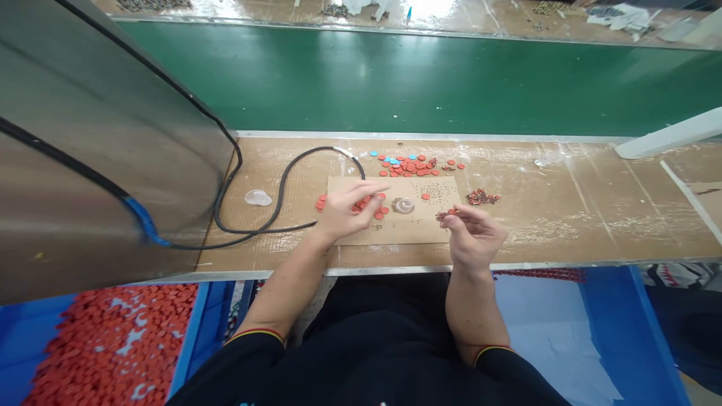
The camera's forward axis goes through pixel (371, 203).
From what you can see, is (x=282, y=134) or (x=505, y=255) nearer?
(x=505, y=255)

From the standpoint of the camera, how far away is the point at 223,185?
0.37m

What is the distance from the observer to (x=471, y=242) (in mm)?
224

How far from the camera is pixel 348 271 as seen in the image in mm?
327

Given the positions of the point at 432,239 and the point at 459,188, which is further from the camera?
the point at 459,188

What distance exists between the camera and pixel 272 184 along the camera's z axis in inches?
15.01

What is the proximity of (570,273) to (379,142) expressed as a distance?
31.84 inches

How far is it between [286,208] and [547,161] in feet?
2.11

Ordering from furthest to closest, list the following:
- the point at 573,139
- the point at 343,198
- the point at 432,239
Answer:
the point at 573,139, the point at 432,239, the point at 343,198

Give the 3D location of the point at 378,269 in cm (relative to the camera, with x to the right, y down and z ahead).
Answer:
(1.3, 16.4, 33.3)

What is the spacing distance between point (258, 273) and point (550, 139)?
2.683ft

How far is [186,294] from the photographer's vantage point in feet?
1.58

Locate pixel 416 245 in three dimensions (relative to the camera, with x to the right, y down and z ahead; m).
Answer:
(0.090, 0.109, 0.349)

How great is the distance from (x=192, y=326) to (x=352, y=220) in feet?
1.62

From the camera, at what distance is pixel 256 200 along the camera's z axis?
0.34 meters

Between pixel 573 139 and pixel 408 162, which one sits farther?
pixel 573 139

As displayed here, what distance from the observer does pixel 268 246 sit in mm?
337

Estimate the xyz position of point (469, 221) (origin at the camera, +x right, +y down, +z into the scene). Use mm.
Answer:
(144, 33, 256)

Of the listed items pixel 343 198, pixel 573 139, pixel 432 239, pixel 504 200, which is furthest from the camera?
pixel 573 139

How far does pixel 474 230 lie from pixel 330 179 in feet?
0.98

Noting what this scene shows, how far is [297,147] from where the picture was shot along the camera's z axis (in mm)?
416

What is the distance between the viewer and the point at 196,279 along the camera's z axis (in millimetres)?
313

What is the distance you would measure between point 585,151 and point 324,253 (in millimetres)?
727
